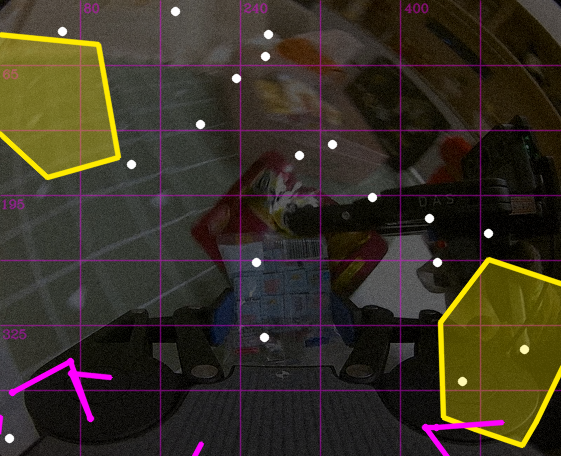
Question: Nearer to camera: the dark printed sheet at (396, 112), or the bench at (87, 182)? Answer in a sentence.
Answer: Of the dark printed sheet at (396, 112) and the bench at (87, 182), the shallower in depth is the bench.

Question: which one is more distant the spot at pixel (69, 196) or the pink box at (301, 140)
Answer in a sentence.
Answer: Measured from the camera, the farther of the spot at pixel (69, 196) and the pink box at (301, 140) is the pink box at (301, 140).

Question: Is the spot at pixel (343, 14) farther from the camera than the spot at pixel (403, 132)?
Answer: Yes.

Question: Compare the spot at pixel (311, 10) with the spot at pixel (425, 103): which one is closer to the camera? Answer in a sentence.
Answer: Looking at the spot at pixel (311, 10) and the spot at pixel (425, 103), the camera sits closer to the spot at pixel (425, 103).

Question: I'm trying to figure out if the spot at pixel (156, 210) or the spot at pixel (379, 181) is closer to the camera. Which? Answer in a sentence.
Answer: Of the spot at pixel (156, 210) and the spot at pixel (379, 181), the shallower in depth is the spot at pixel (156, 210).

